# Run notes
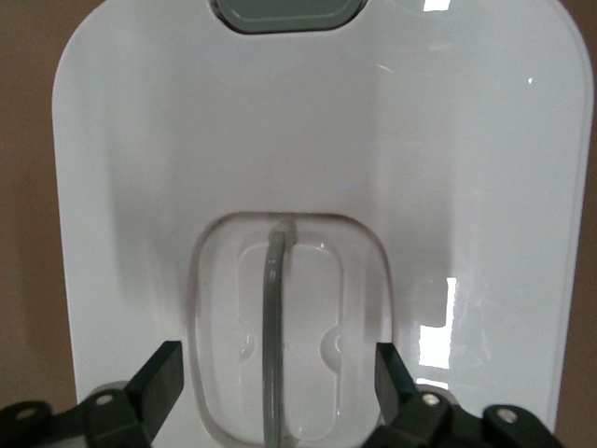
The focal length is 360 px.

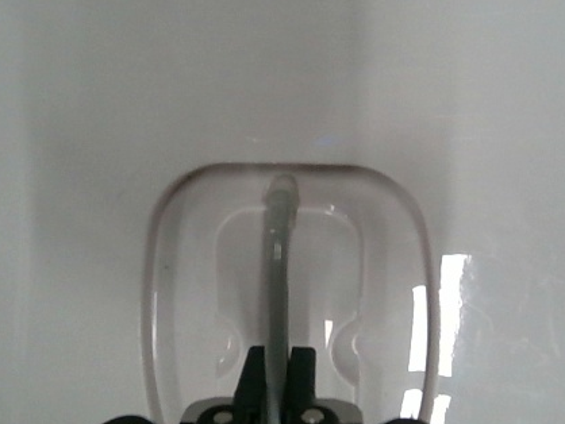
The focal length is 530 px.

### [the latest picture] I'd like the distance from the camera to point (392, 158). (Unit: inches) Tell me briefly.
Maybe 6.1 inches.

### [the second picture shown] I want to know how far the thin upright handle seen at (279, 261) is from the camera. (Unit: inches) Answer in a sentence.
I'd say 6.6 inches.

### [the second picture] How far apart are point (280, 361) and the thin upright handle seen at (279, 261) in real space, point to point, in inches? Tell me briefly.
Estimated: 1.2 inches.

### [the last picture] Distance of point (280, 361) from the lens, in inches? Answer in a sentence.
I'd estimate 6.1 inches.

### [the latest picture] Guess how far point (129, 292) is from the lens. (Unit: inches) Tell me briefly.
Maybe 7.0 inches.

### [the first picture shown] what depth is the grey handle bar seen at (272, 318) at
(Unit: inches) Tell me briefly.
Looks like 6.6 inches.

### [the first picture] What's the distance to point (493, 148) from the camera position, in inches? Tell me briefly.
5.4 inches.

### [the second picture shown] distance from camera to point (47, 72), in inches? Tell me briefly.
About 6.5 inches.

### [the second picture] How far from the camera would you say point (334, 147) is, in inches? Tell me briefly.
Approximately 6.2 inches.

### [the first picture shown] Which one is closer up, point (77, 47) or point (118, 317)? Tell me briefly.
Point (77, 47), I think.

